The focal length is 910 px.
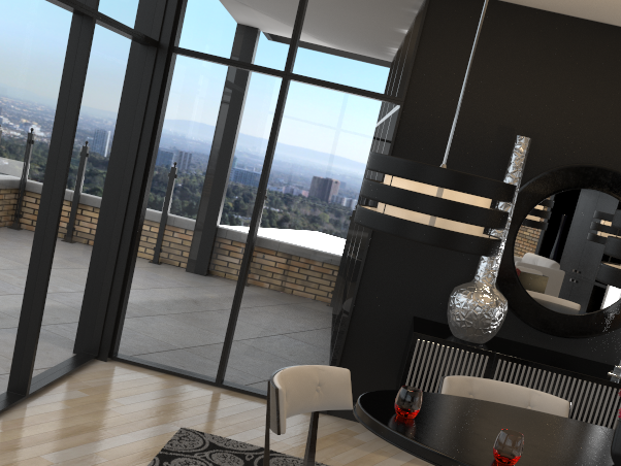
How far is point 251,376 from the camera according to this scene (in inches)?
233

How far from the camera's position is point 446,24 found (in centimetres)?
566

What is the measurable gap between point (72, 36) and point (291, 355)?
244 centimetres

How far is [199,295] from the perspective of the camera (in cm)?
591

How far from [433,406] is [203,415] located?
204 centimetres

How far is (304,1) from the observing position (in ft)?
18.6

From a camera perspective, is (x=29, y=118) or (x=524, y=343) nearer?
(x=29, y=118)

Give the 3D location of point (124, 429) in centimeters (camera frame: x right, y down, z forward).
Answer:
(-98, 103, 471)

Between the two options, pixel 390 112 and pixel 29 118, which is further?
pixel 390 112

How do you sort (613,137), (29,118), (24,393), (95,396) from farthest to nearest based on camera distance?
1. (613,137)
2. (95,396)
3. (24,393)
4. (29,118)

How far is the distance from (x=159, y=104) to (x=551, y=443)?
3.41 metres

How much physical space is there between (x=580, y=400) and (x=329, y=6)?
9.10 feet

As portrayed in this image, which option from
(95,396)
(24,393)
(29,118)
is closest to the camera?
(29,118)

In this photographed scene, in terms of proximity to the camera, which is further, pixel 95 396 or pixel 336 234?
pixel 336 234

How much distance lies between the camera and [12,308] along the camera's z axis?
14.8 ft

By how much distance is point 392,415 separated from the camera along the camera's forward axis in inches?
130

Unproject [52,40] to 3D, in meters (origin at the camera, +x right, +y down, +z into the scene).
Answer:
(-1.20, -0.89, 4.30)

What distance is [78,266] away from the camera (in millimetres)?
5314

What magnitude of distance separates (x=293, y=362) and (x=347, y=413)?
0.48 metres

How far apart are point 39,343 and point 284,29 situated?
94.9 inches

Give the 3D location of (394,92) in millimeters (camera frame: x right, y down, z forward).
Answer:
(513, -854, 5707)

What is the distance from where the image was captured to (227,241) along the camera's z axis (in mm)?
5870

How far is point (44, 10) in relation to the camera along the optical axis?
4164mm
